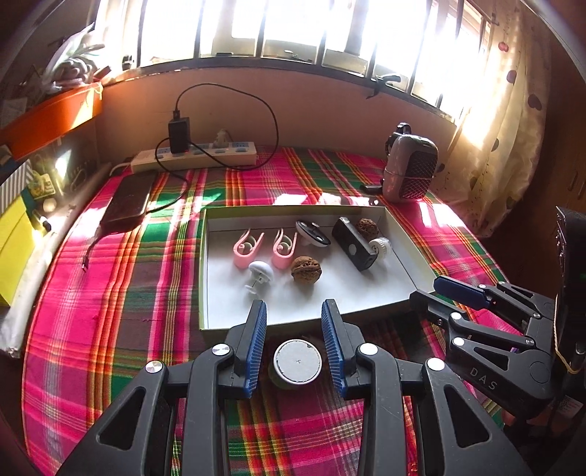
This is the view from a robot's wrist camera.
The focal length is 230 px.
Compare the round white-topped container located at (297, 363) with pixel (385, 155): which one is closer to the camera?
the round white-topped container located at (297, 363)
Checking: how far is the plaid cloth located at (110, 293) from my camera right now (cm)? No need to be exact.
about 17 centimetres
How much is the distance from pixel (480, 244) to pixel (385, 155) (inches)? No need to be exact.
about 15 inches
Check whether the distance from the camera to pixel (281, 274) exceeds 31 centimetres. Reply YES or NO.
NO
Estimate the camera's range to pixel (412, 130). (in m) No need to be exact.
about 0.54 metres
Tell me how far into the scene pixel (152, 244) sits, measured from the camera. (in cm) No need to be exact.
about 23 centimetres
